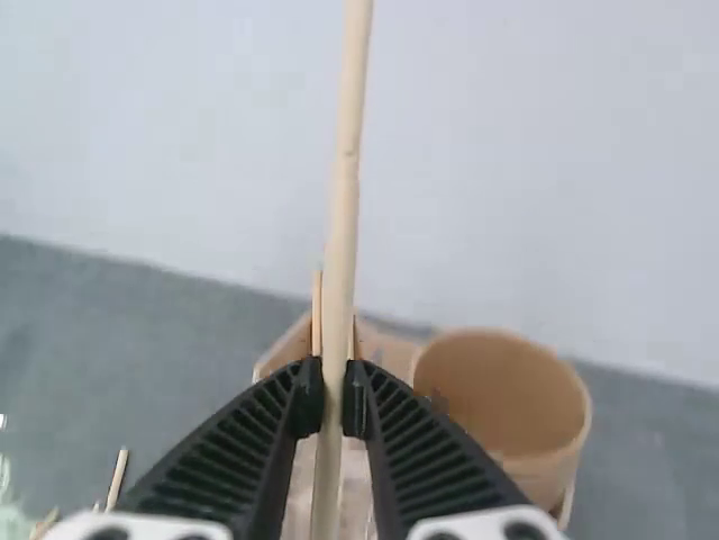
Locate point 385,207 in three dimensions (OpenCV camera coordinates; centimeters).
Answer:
(1.4, -5.9, 47.2)

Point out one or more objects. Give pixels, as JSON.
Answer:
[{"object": "chopstick", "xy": [348, 169]}]

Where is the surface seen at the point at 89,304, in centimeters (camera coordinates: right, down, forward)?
(-27.3, 3.3, 49.4)

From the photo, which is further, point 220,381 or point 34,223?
point 34,223

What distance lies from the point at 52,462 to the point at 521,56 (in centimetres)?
45.0

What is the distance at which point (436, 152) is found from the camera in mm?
434

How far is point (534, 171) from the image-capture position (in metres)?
0.427

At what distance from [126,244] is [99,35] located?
0.703 ft

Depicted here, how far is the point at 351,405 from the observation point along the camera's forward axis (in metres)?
0.114

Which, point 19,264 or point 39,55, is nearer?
point 39,55

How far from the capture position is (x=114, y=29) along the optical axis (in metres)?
0.433

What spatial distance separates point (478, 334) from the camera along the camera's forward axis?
239mm

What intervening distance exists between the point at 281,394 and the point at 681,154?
406 millimetres

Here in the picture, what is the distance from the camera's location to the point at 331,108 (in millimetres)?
432

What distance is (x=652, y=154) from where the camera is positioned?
1.318 feet

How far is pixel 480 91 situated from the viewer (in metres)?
0.401

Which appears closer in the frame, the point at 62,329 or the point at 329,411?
the point at 329,411

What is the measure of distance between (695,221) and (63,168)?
1.955 feet
